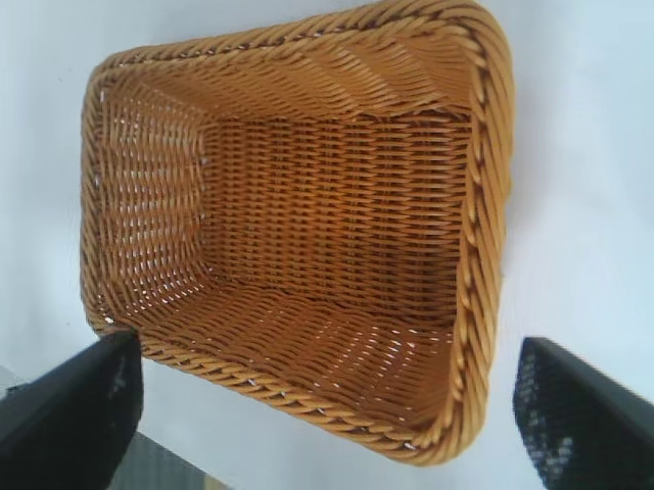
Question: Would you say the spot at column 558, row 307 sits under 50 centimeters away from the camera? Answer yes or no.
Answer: Yes

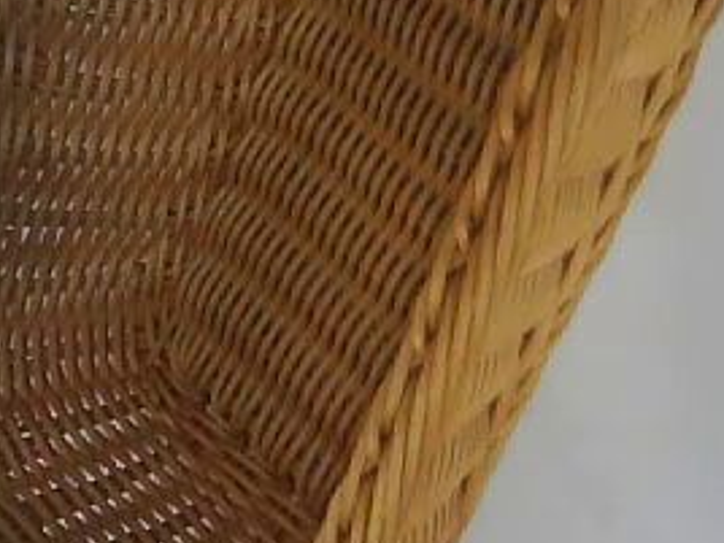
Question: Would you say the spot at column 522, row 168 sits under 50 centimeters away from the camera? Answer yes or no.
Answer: Yes

